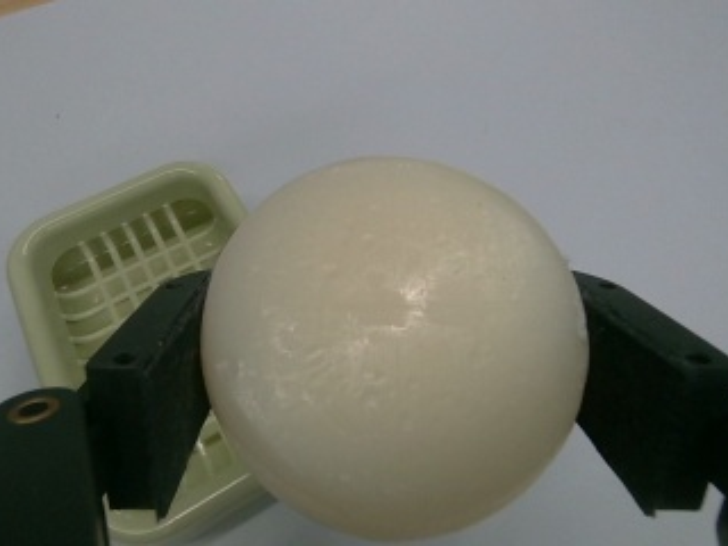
Q: Report the point-to-point distance between the light green soap dish at pixel (x=108, y=255) and the spot at (x=378, y=305).
A: 15.3 cm
Q: Report the point-to-point distance between the spot at (x=192, y=365) and the cream-coloured ball at pixel (x=394, y=346).
A: 3.4 cm
Q: Report the point-to-point distance between the spot at (x=326, y=244) and the spot at (x=499, y=242).
A: 2.6 cm
Q: Report the point-to-point distance between the spot at (x=362, y=217) and the spot at (x=96, y=374).
A: 4.4 cm
